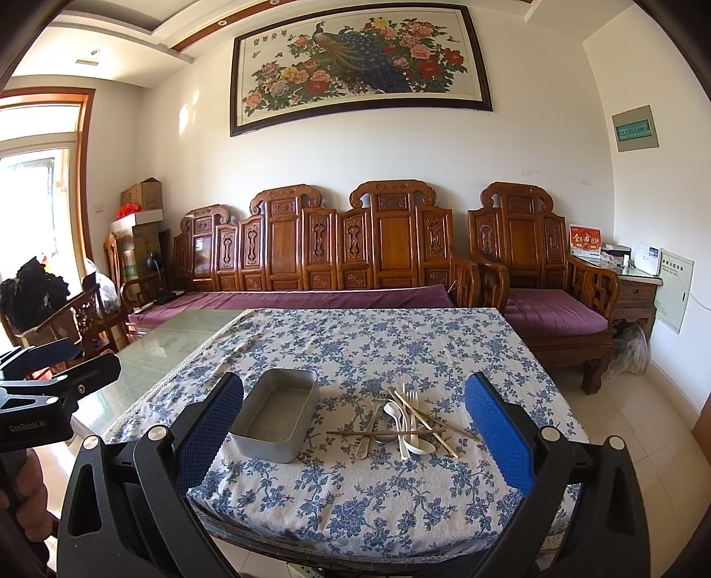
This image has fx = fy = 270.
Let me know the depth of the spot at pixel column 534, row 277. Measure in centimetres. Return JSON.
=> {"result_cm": 142.0}
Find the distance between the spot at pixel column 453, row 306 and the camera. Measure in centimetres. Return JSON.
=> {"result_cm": 125.3}
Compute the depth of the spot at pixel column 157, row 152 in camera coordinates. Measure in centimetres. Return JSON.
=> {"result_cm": 173.8}
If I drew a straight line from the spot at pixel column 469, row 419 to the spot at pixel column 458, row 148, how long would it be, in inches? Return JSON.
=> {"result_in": 62.1}
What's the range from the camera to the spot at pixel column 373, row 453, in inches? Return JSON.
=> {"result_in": 15.7}
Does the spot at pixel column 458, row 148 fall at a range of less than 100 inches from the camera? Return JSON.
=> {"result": true}
